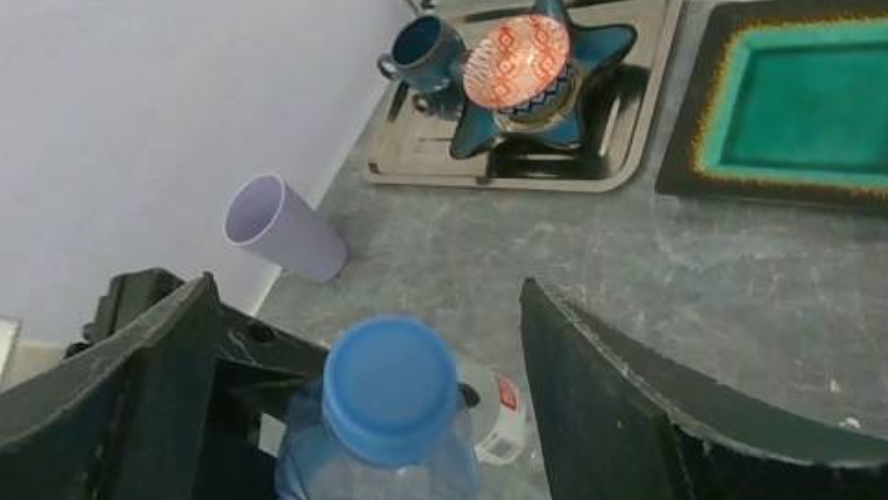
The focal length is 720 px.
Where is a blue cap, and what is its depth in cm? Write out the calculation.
Pixel: (392, 386)
Edges: (390, 317), (390, 465)
Apparent size = 465 - 317 = 148 px
True size ≈ 3.6 cm
Distance = focal length × true size / apparent size = 720 × 3.6 / 148 = 17.5 cm
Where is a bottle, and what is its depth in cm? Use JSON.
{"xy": [375, 460], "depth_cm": 17.8}
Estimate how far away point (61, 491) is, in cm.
7.5
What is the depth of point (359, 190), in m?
0.878
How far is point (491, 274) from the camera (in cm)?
70.1
